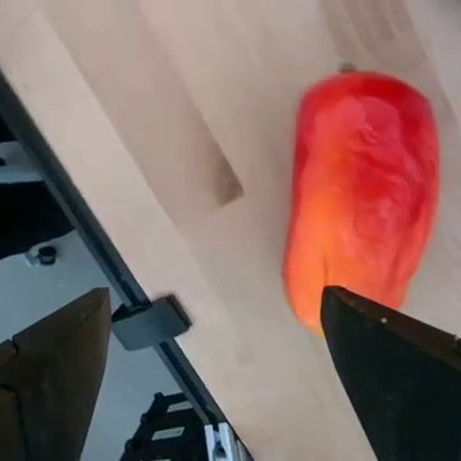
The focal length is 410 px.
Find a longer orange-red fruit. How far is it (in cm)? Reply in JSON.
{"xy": [368, 167], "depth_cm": 14.0}
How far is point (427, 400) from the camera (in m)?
0.067
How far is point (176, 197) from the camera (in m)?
0.228
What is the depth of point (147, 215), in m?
0.240
